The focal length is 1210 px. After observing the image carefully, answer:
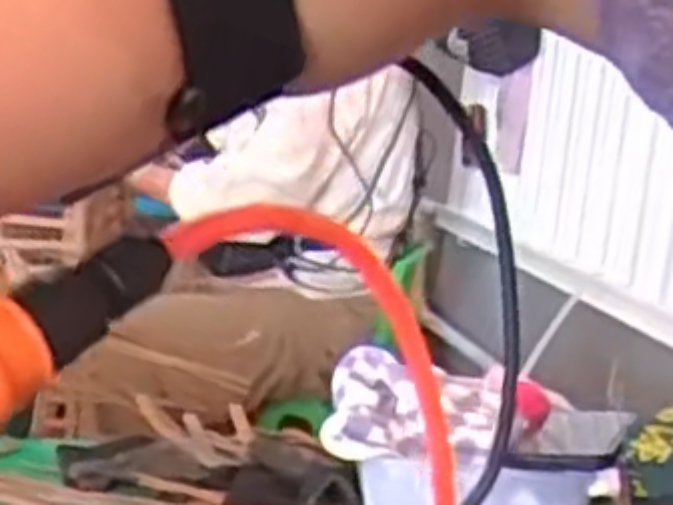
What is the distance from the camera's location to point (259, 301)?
1894 millimetres

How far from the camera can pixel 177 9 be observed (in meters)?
0.228

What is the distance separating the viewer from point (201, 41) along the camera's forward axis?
23.3 centimetres

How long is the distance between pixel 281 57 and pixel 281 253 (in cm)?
162.4

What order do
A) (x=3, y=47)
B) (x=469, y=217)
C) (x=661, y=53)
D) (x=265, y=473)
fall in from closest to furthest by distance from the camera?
(x=3, y=47), (x=661, y=53), (x=265, y=473), (x=469, y=217)

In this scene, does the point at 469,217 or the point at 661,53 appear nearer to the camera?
the point at 661,53

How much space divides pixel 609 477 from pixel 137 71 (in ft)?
2.233

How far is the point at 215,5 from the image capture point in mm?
231

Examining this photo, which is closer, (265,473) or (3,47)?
(3,47)

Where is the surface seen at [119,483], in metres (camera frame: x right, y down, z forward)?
(-0.174, 0.186, 0.987)

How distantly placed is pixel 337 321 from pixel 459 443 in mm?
1049

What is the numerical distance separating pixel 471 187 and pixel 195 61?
64.86 inches

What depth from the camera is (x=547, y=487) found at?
854 mm

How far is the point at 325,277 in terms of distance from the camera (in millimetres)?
1875

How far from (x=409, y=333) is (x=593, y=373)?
1.344 m

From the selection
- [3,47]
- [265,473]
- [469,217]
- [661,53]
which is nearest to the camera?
[3,47]

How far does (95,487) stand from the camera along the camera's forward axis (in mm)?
985

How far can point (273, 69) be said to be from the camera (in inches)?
9.49

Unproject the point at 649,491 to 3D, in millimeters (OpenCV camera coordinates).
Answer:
(213, 163, 805)

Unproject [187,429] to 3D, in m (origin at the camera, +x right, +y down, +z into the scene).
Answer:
(-0.140, 0.167, 1.152)

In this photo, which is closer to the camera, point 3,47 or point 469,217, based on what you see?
point 3,47

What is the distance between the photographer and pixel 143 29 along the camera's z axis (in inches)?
8.79
